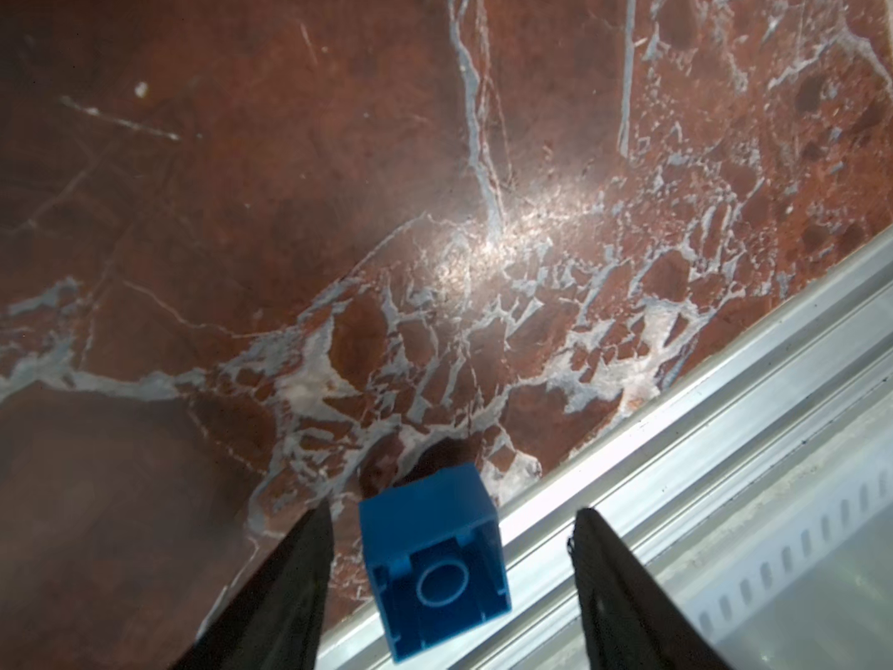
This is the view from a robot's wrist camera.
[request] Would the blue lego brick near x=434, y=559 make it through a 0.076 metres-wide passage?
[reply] yes
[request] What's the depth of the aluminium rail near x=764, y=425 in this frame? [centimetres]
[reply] 15.5 centimetres
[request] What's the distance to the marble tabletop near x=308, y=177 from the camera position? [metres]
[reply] 0.090 metres
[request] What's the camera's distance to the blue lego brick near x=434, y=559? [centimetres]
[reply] 10.1 centimetres
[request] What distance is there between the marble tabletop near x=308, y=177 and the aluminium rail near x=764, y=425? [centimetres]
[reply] 17.4 centimetres
